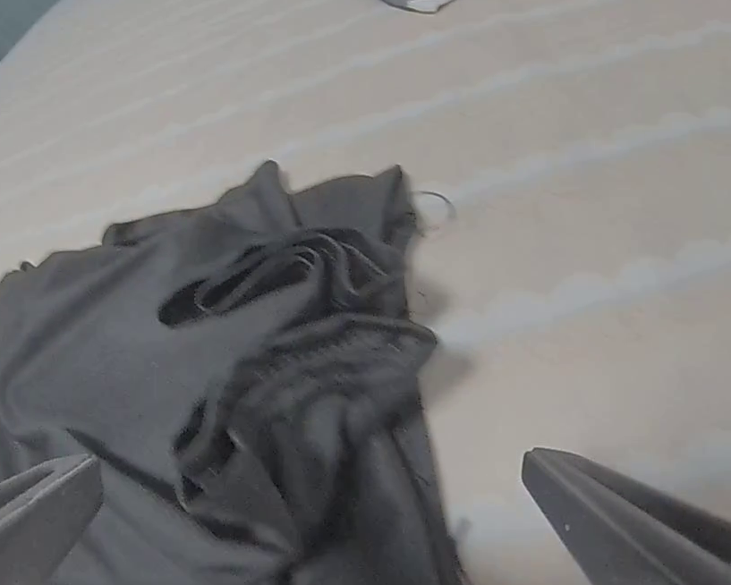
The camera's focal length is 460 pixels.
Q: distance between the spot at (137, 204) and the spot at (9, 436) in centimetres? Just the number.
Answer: 18.1
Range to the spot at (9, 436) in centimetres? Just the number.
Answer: 20.7
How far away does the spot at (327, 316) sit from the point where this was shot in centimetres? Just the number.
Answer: 18.6
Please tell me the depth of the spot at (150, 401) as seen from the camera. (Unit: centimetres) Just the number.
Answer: 18.8
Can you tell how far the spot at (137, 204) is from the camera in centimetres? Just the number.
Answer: 31.0
